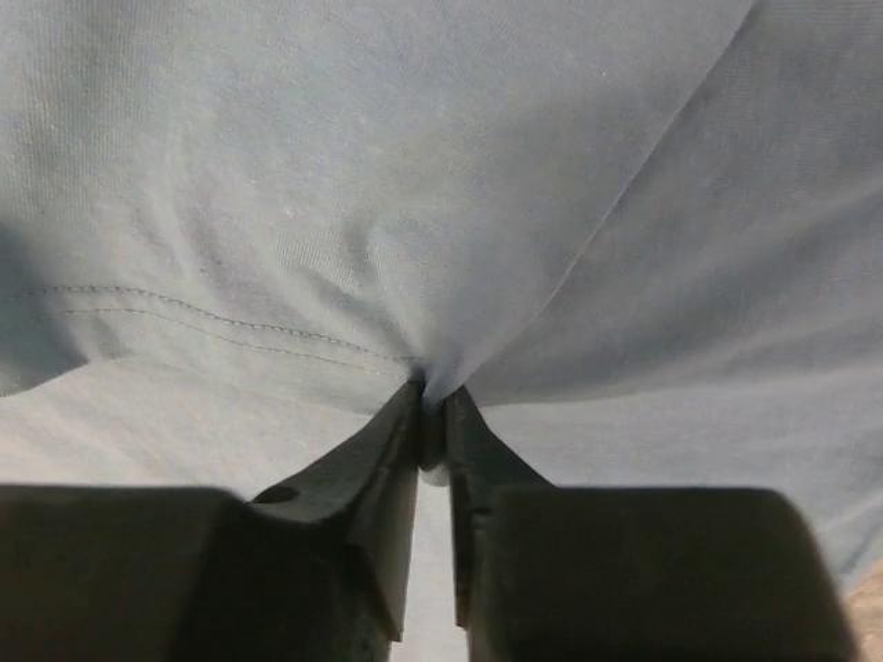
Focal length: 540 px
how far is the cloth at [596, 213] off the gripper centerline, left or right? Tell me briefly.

3.6 cm to the right or so.

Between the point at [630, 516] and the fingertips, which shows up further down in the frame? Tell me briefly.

In the frame, the point at [630, 516] appears further down.

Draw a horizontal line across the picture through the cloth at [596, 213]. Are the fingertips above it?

No.

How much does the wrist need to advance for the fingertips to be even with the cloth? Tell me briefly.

About 1.3 cm, forward only.

